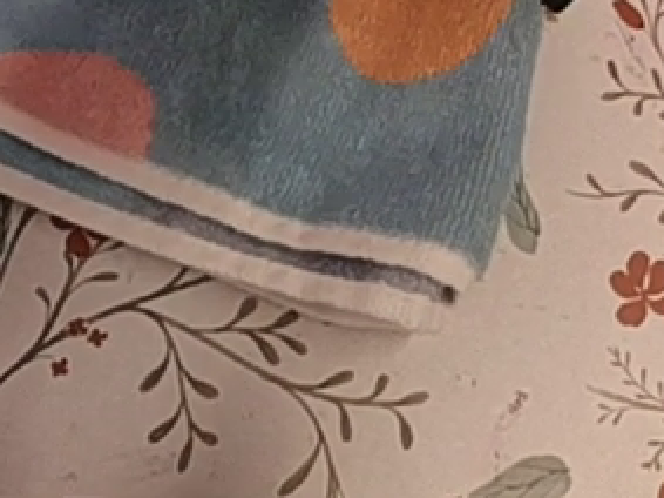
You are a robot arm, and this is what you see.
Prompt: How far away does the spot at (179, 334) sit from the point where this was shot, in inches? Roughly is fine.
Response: About 7in

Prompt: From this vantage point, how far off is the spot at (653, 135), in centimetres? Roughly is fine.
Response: About 20cm

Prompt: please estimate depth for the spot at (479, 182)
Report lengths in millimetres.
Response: About 162mm

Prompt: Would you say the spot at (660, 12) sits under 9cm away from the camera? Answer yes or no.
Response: No

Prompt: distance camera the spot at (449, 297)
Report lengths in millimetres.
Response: About 177mm

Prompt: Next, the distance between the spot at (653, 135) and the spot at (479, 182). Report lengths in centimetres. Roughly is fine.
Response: About 6cm

